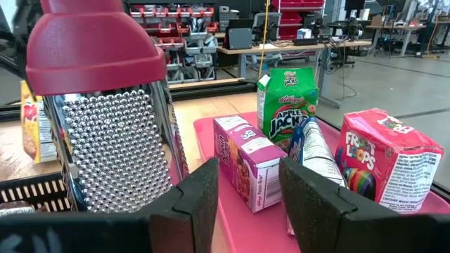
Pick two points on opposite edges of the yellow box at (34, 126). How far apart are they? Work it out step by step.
Actual size ≈ 13.3 cm
Edge pixels: (23, 80), (43, 162)
Size in pixels = √((43 - 23)² + (162 - 80)²) = 84 px
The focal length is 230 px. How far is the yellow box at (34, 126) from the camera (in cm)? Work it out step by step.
Depth = focal length · actual size / size in pixels = 230 · 13.3 / 84 = 36.4 cm
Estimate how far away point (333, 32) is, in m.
2.945
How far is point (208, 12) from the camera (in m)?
2.022
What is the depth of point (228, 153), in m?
0.297
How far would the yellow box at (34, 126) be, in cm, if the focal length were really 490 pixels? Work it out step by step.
Depth = focal length · actual size / size in pixels = 490 · 13.3 / 84 = 77.6 cm
